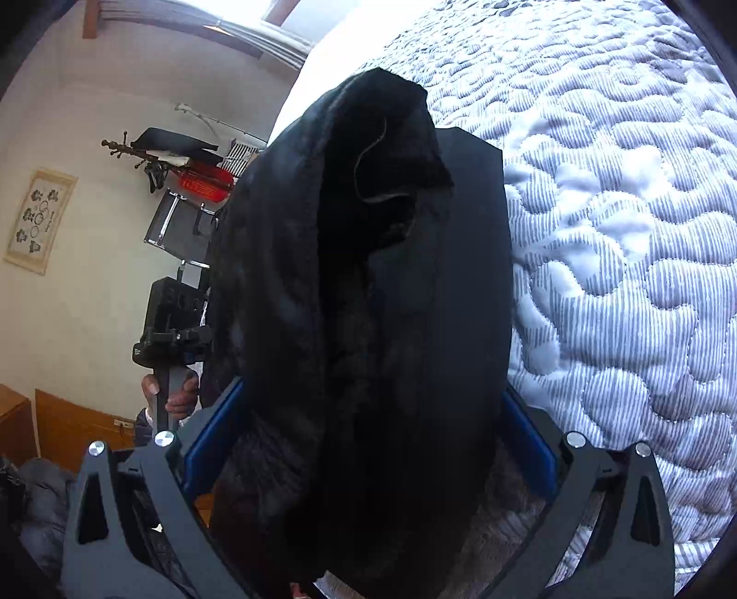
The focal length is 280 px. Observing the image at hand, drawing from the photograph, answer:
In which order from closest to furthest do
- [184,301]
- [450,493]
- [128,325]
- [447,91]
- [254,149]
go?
[450,493]
[447,91]
[184,301]
[128,325]
[254,149]

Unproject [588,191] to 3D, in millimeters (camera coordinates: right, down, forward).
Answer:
(84, -43, 79)

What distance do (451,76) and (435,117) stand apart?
0.057 m

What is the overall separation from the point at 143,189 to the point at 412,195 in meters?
2.611

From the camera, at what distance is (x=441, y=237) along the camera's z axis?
77 mm

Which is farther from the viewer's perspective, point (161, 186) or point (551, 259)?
point (161, 186)

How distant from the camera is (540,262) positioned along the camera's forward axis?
94mm

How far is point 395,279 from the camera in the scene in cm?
7.9

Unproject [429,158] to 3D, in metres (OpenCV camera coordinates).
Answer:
(0.017, -0.042, 0.074)

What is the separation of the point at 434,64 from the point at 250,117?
2.626m

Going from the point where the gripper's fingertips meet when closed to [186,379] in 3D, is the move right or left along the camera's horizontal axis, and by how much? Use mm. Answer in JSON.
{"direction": "left", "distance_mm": 241}

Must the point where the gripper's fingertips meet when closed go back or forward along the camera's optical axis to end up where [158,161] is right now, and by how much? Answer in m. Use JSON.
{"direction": "forward", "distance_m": 1.354}

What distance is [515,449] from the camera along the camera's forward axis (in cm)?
7.8

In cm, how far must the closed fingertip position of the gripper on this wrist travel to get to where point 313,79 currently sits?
103.6

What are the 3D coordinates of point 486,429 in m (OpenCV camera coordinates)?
(0.038, 0.041, 0.081)

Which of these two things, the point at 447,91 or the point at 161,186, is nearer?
the point at 447,91

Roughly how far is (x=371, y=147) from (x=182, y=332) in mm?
276

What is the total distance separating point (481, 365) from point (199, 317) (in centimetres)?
39.4

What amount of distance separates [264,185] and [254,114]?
2.784 metres

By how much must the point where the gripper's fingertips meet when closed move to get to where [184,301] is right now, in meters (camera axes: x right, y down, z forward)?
(-0.257, -0.040, 0.197)

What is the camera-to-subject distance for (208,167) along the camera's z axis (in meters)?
1.785

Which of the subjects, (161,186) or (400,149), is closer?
(400,149)

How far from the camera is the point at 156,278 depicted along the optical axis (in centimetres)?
185.3

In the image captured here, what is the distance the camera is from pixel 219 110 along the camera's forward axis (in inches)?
73.17

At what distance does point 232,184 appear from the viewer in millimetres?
1990

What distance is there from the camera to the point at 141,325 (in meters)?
1.779

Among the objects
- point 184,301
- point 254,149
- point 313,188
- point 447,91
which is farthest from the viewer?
point 254,149
